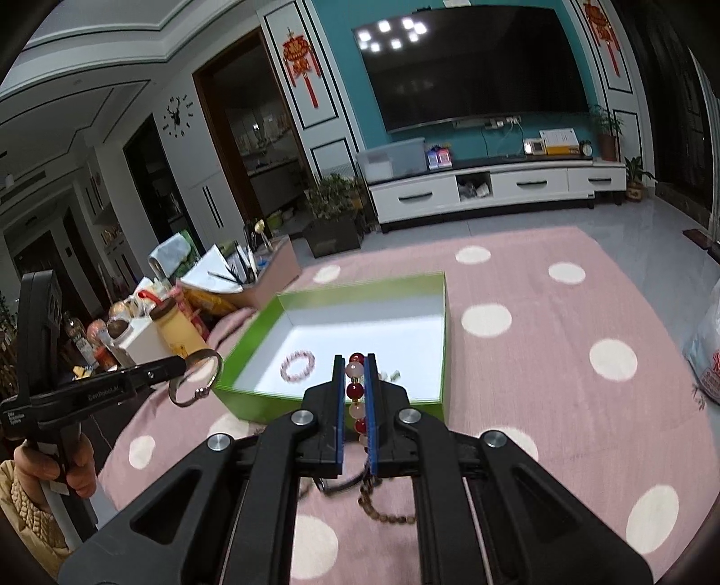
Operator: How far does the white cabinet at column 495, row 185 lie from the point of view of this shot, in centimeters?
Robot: Approx. 158.6 centimeters
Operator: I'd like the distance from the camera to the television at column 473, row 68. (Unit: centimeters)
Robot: Approx. 135.5 centimeters
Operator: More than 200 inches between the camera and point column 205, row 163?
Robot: No
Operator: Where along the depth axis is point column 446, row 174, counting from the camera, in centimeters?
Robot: Approx. 164.0 centimeters
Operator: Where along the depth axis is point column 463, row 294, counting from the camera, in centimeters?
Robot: Approx. 42.4 centimeters
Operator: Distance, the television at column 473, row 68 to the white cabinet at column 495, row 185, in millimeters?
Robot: Approx. 917 millimeters
